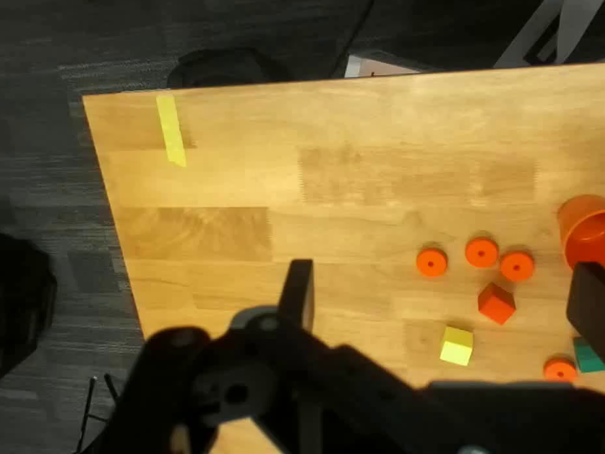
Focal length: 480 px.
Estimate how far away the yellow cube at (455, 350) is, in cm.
57.9
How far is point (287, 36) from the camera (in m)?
1.25
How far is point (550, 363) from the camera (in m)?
0.59
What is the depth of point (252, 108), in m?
0.56
